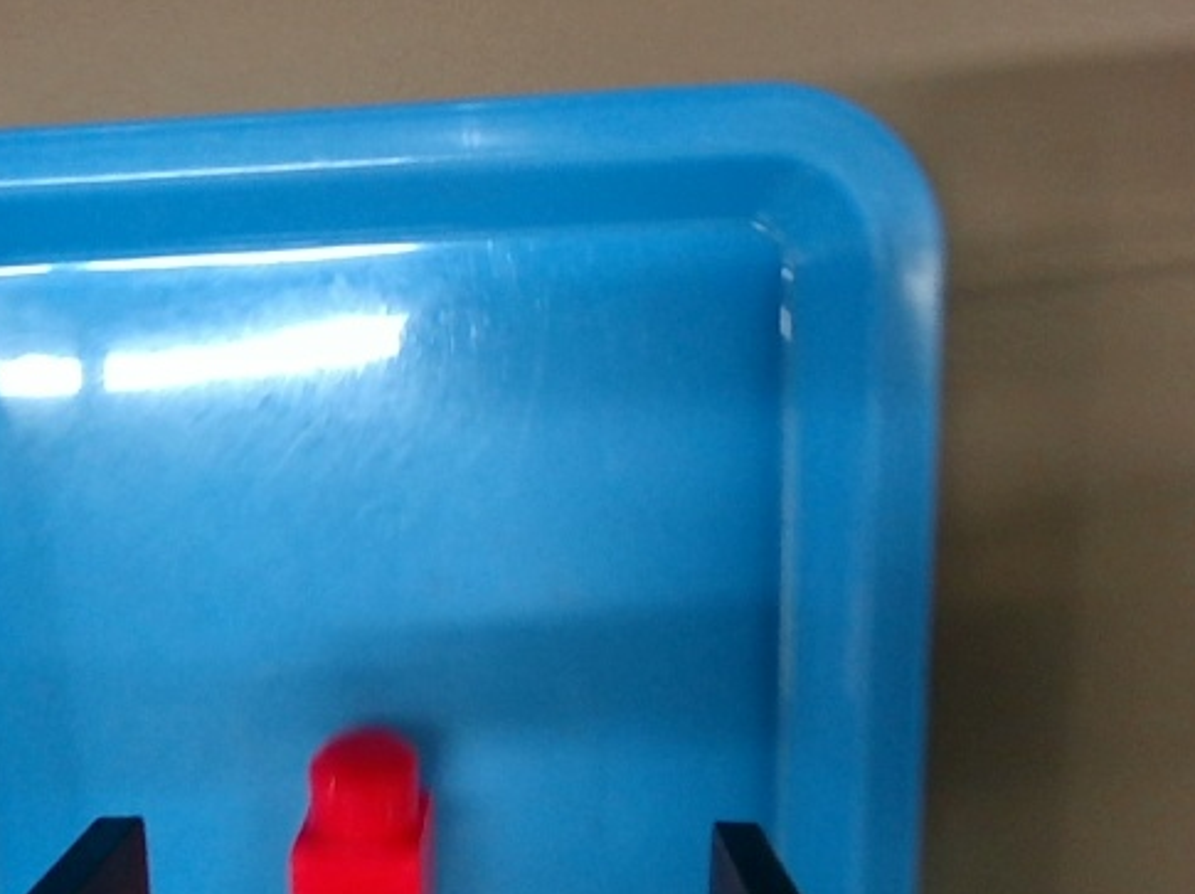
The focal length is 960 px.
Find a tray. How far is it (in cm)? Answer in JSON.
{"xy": [489, 427], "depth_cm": 23.0}
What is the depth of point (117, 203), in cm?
20.4
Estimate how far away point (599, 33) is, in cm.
21.1
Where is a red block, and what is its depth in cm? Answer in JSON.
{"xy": [363, 850], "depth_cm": 22.0}
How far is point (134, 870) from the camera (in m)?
0.146
